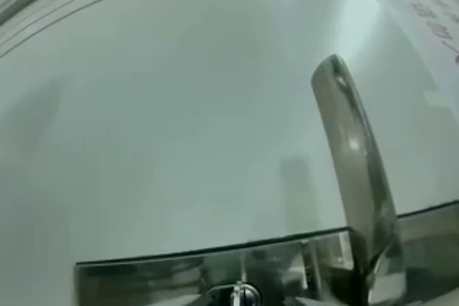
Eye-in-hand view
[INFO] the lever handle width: 2.3cm.
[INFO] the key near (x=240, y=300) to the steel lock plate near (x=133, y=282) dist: 7.6cm.
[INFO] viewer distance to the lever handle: 9.6cm.
